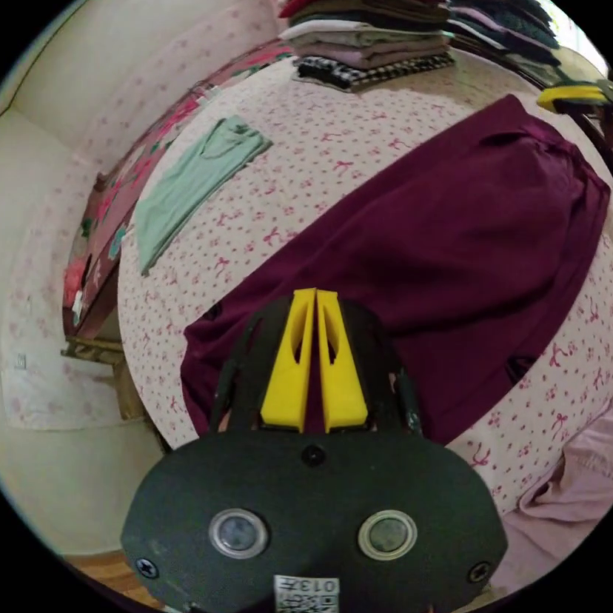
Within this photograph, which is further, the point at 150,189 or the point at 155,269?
the point at 150,189

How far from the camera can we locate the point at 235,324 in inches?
8.76

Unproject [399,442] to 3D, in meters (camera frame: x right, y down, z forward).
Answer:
(0.026, 0.039, 0.049)

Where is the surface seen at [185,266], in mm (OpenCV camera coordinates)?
(-192, -61, 294)

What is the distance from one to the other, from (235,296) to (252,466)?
0.203 metres

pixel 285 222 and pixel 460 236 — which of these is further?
pixel 285 222

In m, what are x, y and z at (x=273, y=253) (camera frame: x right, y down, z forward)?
(-0.039, -0.062, 0.238)

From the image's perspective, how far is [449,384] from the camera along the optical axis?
13.6cm

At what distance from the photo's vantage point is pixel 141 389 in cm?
29.8

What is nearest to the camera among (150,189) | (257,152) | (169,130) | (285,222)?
(285,222)

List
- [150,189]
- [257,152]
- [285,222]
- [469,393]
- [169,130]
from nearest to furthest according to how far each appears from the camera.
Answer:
[469,393], [285,222], [257,152], [150,189], [169,130]

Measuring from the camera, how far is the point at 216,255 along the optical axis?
273 mm

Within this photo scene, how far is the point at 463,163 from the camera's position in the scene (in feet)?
0.514

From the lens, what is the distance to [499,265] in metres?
0.125

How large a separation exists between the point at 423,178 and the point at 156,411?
500mm

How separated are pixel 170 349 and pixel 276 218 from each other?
0.247 m

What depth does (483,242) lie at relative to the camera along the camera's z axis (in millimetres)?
133

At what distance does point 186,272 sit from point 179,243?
2.74 inches

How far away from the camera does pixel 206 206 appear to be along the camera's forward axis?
0.304 m

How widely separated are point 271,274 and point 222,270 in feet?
0.292

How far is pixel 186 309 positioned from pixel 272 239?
0.529 ft

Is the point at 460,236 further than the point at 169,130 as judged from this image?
No

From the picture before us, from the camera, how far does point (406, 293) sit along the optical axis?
15.6 cm
